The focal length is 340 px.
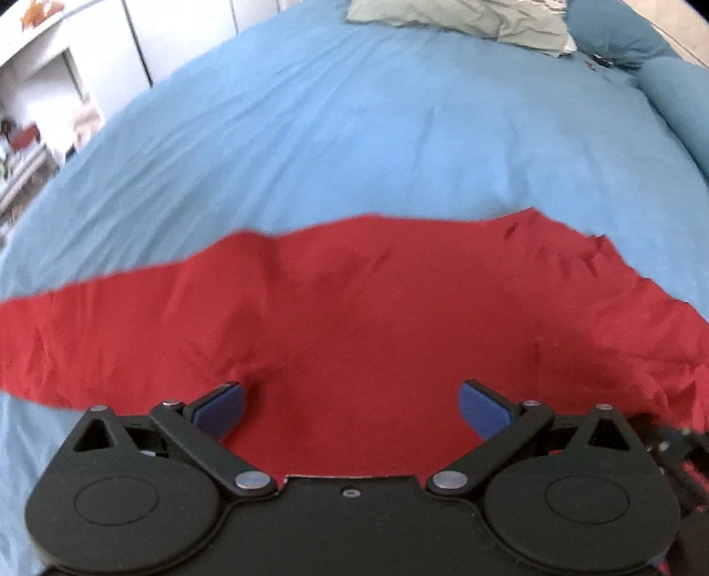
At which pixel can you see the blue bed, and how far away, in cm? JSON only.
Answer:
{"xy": [377, 132], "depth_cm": 36.7}

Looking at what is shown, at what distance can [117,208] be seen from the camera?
0.317 m

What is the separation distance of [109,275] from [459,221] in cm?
33.9

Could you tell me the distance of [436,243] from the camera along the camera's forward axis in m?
0.263

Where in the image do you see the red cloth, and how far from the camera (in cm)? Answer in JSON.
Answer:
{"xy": [355, 328], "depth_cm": 22.4}

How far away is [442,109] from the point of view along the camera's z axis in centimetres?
40.1

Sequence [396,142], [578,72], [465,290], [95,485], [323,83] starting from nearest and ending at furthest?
[95,485] → [465,290] → [396,142] → [323,83] → [578,72]

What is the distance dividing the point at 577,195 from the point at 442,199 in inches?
6.66

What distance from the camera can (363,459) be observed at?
0.179 metres

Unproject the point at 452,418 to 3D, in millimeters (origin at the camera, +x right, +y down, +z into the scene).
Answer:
(61, 80, 188)

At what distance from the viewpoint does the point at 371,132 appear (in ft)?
1.200

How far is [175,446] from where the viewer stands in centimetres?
7.1

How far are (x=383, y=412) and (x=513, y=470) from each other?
142 mm

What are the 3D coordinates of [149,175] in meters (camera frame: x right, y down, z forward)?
(-0.253, -0.145, 0.344)

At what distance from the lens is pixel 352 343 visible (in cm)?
21.9

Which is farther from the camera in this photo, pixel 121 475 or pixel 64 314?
pixel 64 314

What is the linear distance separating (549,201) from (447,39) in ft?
2.027

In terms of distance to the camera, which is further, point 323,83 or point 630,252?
point 323,83

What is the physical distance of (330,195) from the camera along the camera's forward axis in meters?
0.307
